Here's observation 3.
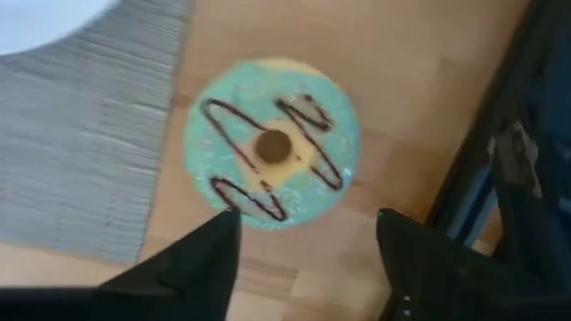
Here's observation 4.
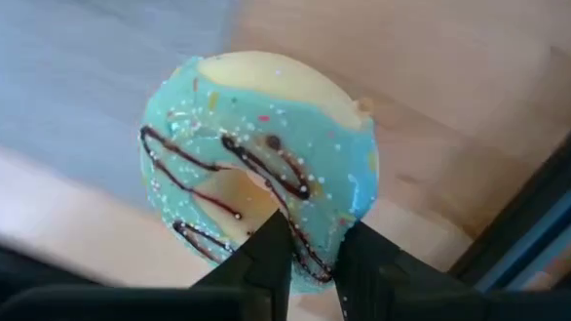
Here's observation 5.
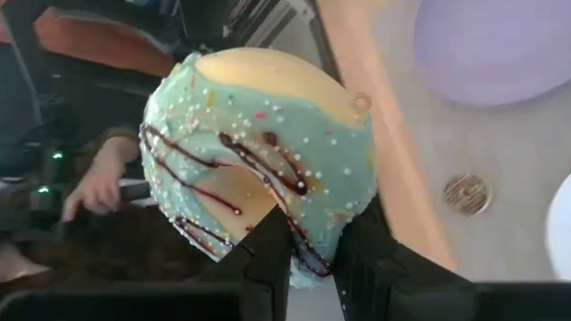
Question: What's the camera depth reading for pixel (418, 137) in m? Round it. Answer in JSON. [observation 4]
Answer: {"estimate_m": 0.16}

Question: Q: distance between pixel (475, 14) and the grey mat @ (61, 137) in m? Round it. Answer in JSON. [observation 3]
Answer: {"estimate_m": 0.23}

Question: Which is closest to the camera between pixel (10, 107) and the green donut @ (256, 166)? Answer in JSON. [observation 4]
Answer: {"estimate": "green donut @ (256, 166)"}

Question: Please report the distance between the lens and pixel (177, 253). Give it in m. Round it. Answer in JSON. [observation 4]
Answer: {"estimate_m": 0.21}

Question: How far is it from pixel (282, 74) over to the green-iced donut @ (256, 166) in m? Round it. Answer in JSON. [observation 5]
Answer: {"estimate_m": 0.02}

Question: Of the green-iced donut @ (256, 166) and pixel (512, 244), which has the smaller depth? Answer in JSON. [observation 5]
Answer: {"estimate": "green-iced donut @ (256, 166)"}

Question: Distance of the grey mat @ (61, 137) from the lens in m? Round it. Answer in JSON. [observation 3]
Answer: {"estimate_m": 0.16}

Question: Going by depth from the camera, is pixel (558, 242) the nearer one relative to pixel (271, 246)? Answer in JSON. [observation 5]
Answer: {"estimate": false}

